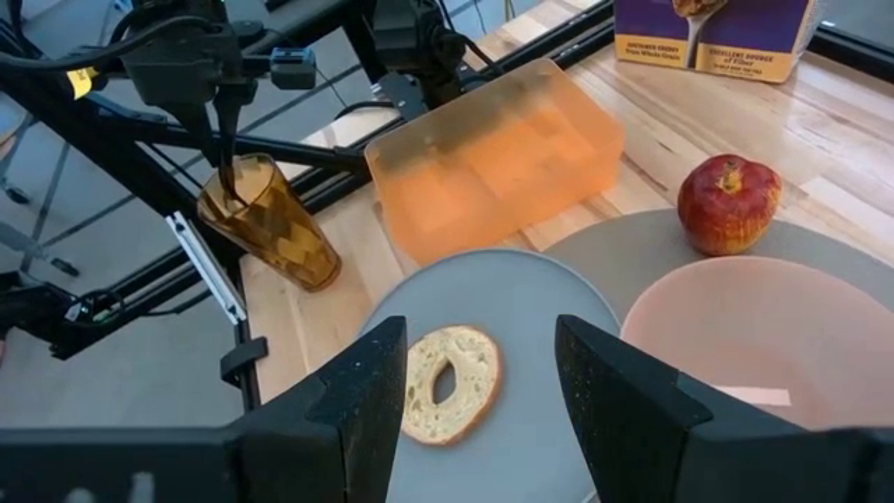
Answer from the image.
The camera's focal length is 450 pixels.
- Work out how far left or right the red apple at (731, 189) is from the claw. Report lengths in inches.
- It comes to 8.4 inches to the right.
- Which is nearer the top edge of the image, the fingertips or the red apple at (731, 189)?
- The red apple at (731, 189) is closer to the top edge than the fingertips.
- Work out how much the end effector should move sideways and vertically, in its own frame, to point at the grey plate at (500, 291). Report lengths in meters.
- The gripper should go 0.045 meters to the right and 0.137 meters down.
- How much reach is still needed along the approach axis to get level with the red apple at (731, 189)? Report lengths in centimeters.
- Approx. 25.2 centimeters.
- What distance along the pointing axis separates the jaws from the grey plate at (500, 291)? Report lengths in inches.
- That'd be 12.3 inches.
